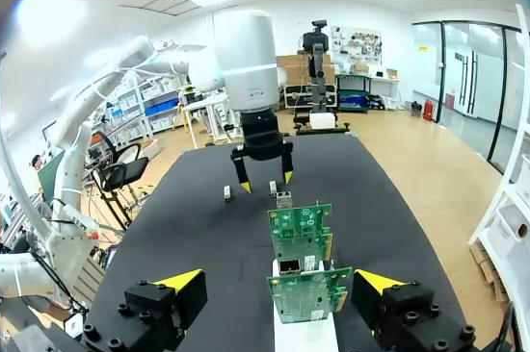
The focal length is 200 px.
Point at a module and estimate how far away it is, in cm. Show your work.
Pixel: (301, 237)
Edges: (273, 242), (331, 236)
Size in pixels = √((331 − 273)² + (242 − 236)²) = 58 px
Real size ≈ 6.7 cm
Distance = focal length × real size ÷ size in pixels = 200 × 6.7 ÷ 58 = 23.1 cm
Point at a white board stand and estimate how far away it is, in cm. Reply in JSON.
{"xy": [309, 340], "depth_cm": 21.2}
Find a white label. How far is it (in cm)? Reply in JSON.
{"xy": [309, 261], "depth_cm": 25.7}
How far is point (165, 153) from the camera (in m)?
2.771
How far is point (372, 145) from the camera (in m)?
2.327
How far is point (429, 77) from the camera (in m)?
3.001
